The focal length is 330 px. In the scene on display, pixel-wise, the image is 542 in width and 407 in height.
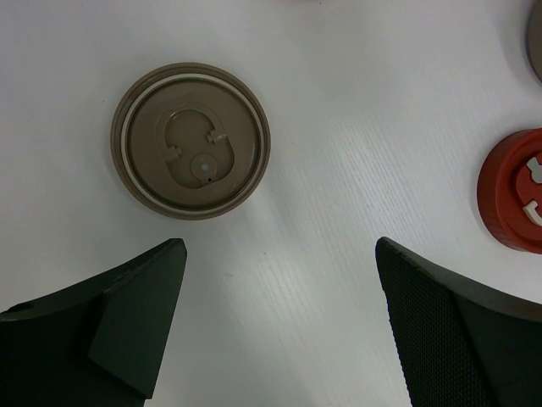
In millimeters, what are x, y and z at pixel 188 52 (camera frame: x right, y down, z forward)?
(-68, -118, 257)

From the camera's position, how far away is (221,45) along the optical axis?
260mm

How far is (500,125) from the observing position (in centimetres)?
30.0

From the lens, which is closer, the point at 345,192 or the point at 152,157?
the point at 152,157

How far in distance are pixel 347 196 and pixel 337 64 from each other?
110 millimetres

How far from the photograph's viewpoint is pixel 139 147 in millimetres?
248

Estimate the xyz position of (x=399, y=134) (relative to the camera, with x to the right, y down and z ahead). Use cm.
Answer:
(10.7, -6.0, 28.6)

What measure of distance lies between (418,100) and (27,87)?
0.311 m

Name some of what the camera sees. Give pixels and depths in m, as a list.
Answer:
- red lid (517,191): 0.287 m
- tan lid (190,140): 0.256 m

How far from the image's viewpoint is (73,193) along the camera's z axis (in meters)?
0.249

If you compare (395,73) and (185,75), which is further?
(395,73)

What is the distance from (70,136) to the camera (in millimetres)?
247

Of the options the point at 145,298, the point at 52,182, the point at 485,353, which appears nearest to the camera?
the point at 485,353

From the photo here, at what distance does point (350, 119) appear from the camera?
0.914 ft

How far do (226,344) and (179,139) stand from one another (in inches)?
6.69

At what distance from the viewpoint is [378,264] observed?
0.483 ft

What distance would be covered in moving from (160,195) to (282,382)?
18.7 cm

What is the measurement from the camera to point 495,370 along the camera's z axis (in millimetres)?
66
